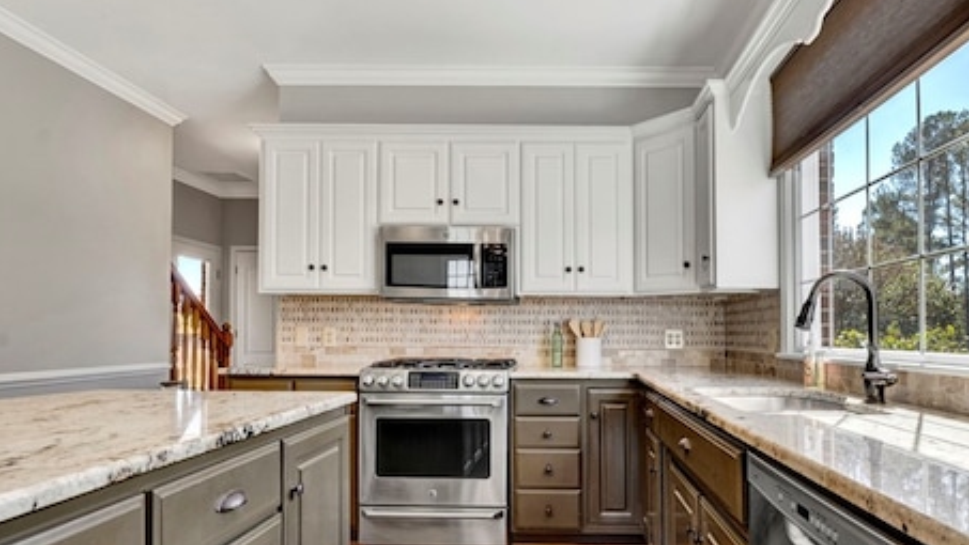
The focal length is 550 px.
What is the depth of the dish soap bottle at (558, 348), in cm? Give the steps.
Endpoints: (558, 322), (556, 369)
True size: about 29.6 cm
Apparent size = sqrt((558 - 556)^2 + (369 - 322)^2) = 47 px
Depth = focal length * true size / apparent size = 550 * 29.6 / 47 = 346.4 cm
